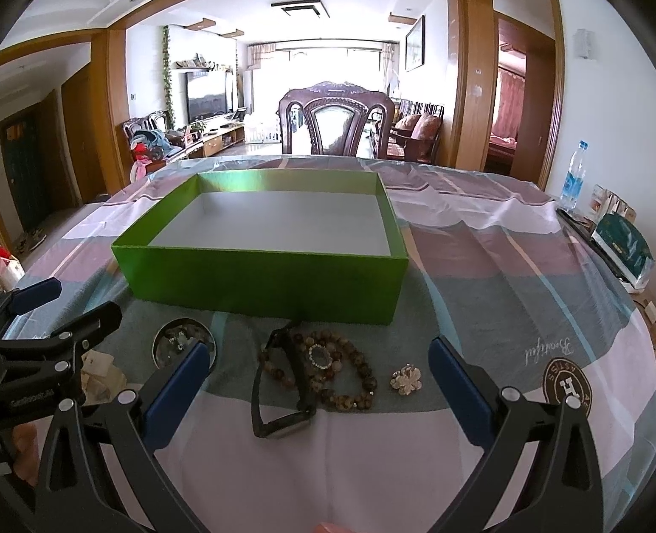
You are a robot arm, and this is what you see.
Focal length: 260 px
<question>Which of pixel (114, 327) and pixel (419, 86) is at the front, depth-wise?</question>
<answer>Pixel (114, 327).</answer>
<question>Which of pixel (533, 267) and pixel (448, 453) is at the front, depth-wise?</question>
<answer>Pixel (448, 453).</answer>
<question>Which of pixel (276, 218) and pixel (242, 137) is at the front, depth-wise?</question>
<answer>Pixel (276, 218).</answer>
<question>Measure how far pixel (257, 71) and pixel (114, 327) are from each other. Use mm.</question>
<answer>Approximately 6244 millimetres.</answer>
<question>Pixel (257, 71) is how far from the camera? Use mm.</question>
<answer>Estimated at 4414 millimetres.</answer>
